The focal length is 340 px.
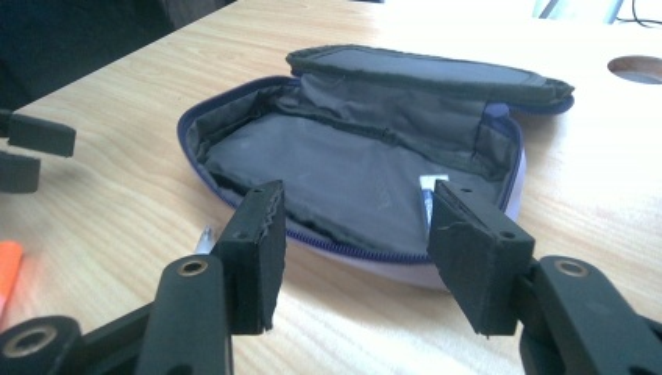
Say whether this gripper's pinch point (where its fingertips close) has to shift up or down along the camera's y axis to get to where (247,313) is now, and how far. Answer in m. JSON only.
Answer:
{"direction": "down", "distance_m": 0.021}

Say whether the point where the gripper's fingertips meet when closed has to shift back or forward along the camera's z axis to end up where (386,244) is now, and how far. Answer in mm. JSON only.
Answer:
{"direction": "forward", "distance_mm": 72}

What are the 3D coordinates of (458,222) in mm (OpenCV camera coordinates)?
(32, 9, 86)

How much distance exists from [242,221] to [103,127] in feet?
1.099

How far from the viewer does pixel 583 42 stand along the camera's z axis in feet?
1.055

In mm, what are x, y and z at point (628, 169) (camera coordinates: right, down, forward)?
(185, -11, 209)

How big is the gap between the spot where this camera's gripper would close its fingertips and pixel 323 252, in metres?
0.058

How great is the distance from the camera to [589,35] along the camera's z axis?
329 millimetres

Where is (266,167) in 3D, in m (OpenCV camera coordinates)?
(-0.045, -0.013, 0.241)

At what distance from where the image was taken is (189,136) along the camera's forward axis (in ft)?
0.764

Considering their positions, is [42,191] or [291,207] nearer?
[291,207]

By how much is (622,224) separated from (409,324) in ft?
0.431

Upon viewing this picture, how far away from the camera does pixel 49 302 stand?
201 mm

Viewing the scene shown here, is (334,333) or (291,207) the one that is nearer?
(334,333)

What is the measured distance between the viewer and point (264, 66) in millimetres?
378

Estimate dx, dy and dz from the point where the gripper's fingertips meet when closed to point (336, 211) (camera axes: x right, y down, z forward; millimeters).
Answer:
(-5, 9, 95)

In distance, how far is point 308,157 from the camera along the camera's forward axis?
24.8 cm

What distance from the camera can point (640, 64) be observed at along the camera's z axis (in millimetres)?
299

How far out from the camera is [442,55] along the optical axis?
1.119ft

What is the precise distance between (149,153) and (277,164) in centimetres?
12.9

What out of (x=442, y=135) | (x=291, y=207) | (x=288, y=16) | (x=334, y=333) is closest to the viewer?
(x=334, y=333)

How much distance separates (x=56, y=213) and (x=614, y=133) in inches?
16.08

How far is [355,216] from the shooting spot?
20.3cm

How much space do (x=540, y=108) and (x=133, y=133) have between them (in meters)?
0.334

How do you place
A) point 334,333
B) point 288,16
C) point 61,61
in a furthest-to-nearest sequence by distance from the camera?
point 61,61 → point 288,16 → point 334,333

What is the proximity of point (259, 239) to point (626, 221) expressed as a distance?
210 millimetres

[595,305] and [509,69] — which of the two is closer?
[595,305]
